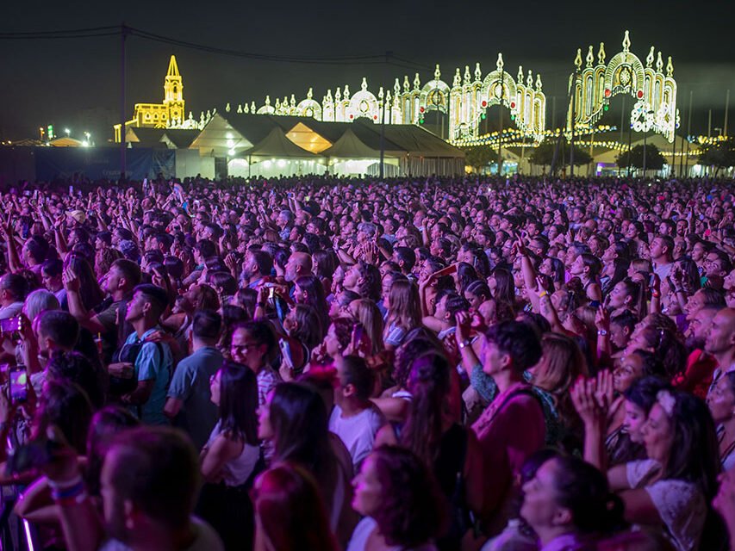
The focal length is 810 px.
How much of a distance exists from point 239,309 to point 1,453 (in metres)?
2.04

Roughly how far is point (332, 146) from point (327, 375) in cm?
4353

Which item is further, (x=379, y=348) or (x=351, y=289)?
(x=351, y=289)

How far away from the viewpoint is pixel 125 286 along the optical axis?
6.26m

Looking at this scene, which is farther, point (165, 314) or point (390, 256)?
point (390, 256)

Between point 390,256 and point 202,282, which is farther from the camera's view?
point 390,256

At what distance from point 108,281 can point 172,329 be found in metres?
0.84

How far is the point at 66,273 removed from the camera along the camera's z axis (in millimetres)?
6341

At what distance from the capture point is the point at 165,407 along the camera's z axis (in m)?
4.28

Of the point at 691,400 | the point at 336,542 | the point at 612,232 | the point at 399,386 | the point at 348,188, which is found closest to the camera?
the point at 336,542

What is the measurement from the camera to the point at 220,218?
14745 millimetres

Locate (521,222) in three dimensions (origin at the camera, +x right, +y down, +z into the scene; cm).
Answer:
(270, -93, 1407)

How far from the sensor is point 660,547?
7.63 feet

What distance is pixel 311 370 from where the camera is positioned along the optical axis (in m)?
3.70

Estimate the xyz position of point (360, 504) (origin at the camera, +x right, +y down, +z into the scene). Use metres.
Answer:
(-0.02, 0.70, 2.46)

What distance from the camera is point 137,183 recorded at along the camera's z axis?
2684cm

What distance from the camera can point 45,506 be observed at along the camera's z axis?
108 inches

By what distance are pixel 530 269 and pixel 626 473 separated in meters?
4.02

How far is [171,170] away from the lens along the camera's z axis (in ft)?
114

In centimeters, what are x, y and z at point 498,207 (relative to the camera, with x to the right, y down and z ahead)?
(283, -146, 1736)

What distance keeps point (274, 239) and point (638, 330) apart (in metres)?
6.79

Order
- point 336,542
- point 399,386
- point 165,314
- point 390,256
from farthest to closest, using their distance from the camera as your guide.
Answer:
point 390,256 > point 165,314 > point 399,386 > point 336,542

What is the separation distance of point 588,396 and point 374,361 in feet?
5.09
